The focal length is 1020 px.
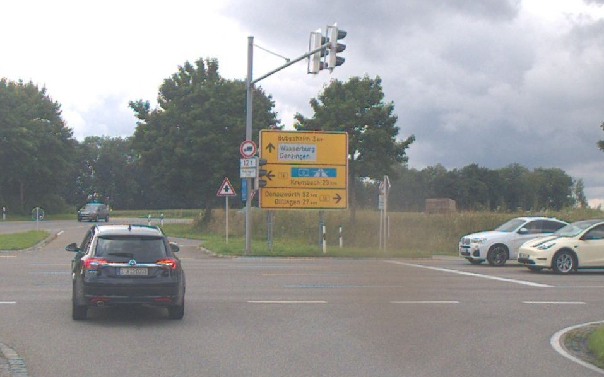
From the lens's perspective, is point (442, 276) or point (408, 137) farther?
point (408, 137)

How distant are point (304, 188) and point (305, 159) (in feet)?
3.38

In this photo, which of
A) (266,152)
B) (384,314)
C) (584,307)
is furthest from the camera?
(266,152)

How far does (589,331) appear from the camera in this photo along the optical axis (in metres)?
16.6

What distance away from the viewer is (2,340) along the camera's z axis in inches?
532

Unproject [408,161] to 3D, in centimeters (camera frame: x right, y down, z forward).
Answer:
(593, -145, 5731)

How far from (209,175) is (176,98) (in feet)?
17.8

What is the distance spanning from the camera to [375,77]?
55990mm

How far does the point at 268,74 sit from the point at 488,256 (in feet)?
31.3

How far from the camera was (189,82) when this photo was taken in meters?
68.4

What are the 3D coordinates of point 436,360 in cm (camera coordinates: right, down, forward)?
(167, 205, 1265)

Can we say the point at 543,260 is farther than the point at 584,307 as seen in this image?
Yes

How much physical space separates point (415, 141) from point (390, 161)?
2.46 m

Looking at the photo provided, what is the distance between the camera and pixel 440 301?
2117 cm

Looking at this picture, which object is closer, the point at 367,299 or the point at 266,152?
the point at 367,299

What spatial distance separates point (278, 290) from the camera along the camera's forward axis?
22531 mm

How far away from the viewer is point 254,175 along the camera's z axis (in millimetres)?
36912

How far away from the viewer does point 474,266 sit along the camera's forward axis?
109 feet

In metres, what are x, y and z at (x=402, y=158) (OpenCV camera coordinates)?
(5.59, -1.60, 57.01)

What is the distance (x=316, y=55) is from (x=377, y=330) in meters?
16.0

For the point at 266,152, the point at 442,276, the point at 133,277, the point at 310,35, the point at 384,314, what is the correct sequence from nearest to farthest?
1. the point at 133,277
2. the point at 384,314
3. the point at 442,276
4. the point at 310,35
5. the point at 266,152

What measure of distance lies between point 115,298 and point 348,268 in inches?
619

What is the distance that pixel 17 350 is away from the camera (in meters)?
12.5
